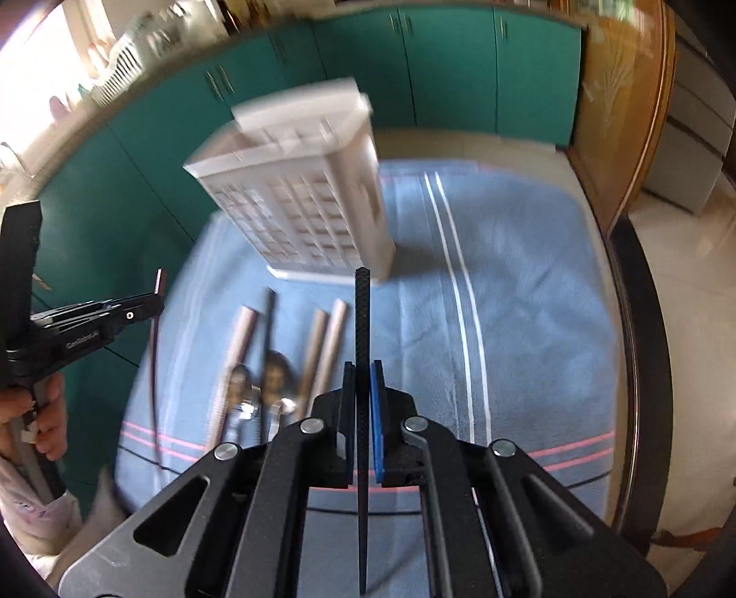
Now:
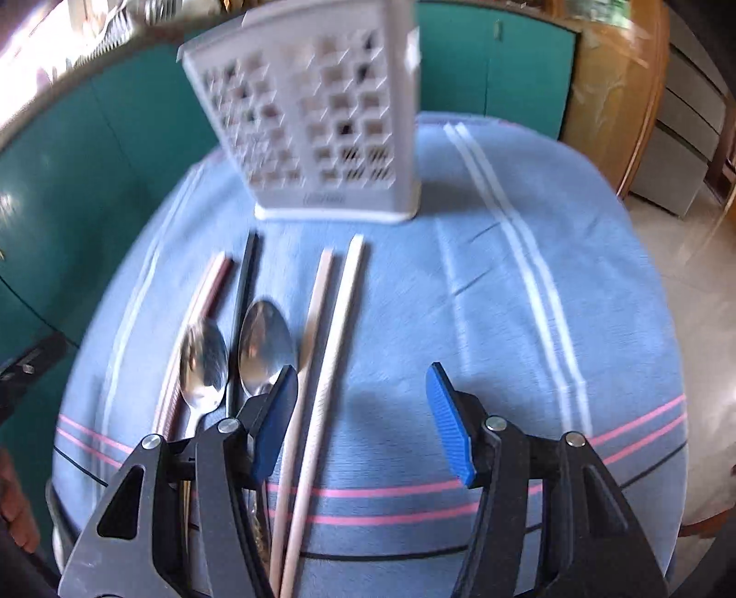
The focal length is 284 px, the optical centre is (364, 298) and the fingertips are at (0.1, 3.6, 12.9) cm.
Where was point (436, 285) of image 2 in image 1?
[393, 340]
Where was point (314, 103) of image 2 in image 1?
[295, 215]
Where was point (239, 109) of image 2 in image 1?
[242, 212]
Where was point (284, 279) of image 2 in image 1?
[291, 331]
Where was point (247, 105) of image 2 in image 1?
[247, 210]
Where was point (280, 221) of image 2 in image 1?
[288, 281]
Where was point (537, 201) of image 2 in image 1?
[490, 259]
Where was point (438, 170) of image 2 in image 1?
[411, 231]
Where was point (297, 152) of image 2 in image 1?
[291, 242]
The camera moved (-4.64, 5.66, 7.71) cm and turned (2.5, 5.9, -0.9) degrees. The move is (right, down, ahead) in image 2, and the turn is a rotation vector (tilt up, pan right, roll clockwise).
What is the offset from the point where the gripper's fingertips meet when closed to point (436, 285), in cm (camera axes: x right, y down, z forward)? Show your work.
In image 1: (393, 340)
Lens distortion: small
Corrected for the turn = (393, 340) rotated by (-2.5, -5.9, 0.9) degrees = (363, 353)
Disparity in x = 363 - 436 = -73 px
Pixels from centre = 363 - 364 = -1 px
Depth = (focal length × move right - pixels from centre × move ahead) / disparity = (284 × (-4.64) - (-1) × 7.71) / (-73) = (-1317.76 - (-7.71)) / (-73) = -1310.05 / (-73) = 17.9 cm
Right of the camera ≈ 4.7 cm
Down from the camera ≈ -0.8 cm
From the fingertips = (right, down, depth) - fingertips = (4.7, -0.8, 17.9) - (0.1, 3.6, 12.9) = (4.6, -4.4, 5.0) cm
Would closing now pinch that exact spot? no
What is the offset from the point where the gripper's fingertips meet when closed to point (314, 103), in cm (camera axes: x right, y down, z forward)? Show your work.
In image 1: (295, 215)
Lens distortion: too large to triangulate
Estimated depth ≈ 13.6 cm
Right of the camera ≈ -2.9 cm
Down from the camera ≈ -11.4 cm
From the fingertips = (right, down, depth) - fingertips = (-2.9, -11.4, 13.6) - (0.1, 3.6, 12.9) = (-3.0, -15.0, 0.7) cm
Would closing now pinch that exact spot? no
